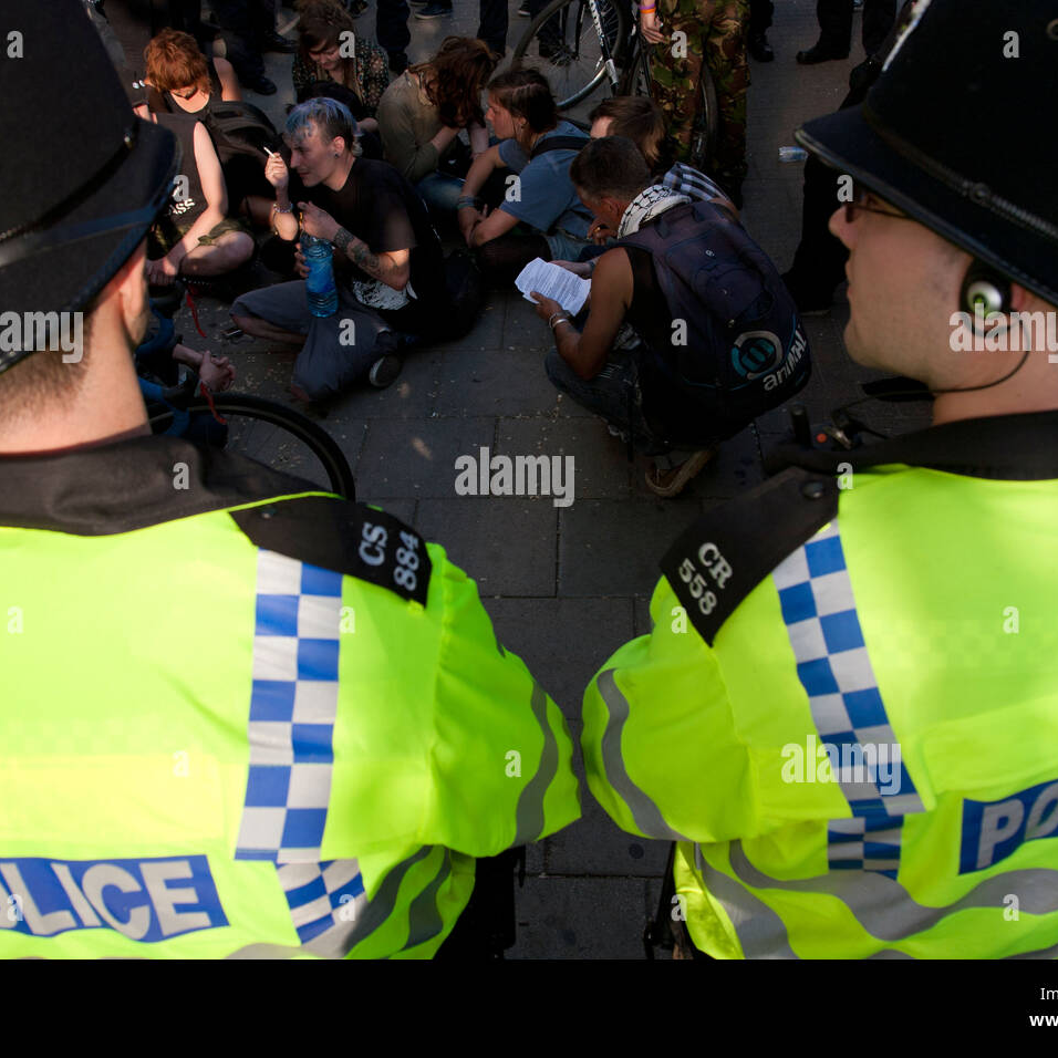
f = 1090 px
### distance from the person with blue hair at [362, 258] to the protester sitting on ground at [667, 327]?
Around 0.93 metres.

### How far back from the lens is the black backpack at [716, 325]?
Around 2.03 metres.

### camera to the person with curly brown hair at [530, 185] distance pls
Around 2.78 metres.

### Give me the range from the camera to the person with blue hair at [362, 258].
Around 2.66 metres.

